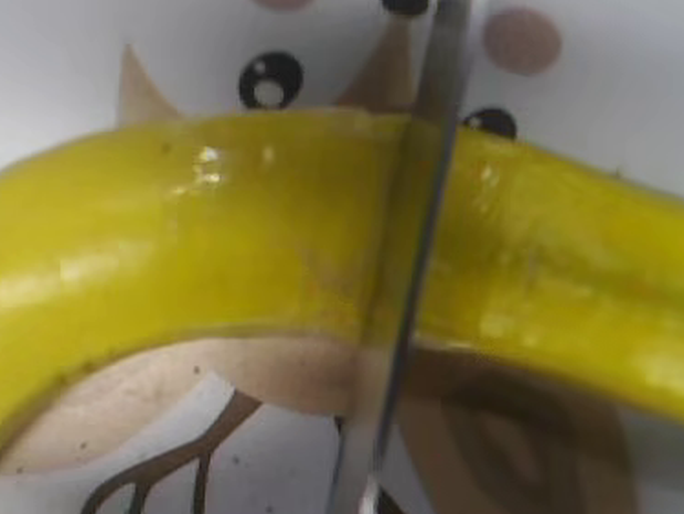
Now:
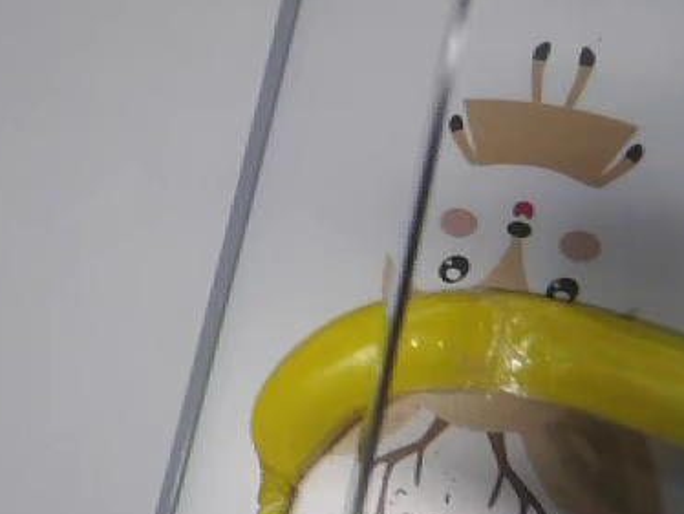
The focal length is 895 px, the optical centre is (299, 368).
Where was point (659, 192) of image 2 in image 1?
out of view
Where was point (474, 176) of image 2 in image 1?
out of view
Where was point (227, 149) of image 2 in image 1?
out of view
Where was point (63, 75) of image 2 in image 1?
out of view
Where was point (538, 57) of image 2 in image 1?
out of view
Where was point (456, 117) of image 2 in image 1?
out of view
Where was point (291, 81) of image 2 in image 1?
out of view
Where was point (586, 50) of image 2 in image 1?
out of view
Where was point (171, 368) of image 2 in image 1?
out of view
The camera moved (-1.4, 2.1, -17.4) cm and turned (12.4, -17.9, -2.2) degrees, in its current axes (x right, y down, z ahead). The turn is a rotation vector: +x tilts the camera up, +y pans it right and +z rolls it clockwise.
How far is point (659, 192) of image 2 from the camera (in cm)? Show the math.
Match in image 1: out of view, so can't triangulate
Depth ≈ 31.1 cm
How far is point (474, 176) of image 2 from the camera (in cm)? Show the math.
Match in image 1: out of view, so can't triangulate
Depth ≈ 32.8 cm
